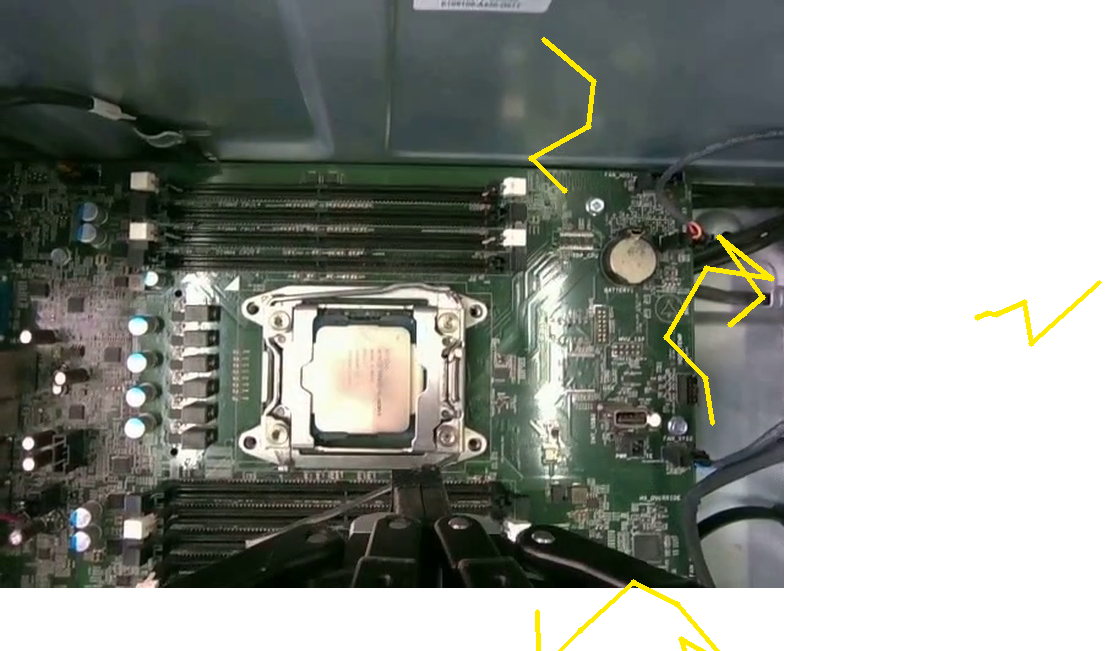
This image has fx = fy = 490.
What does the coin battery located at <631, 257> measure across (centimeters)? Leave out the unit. 2.4
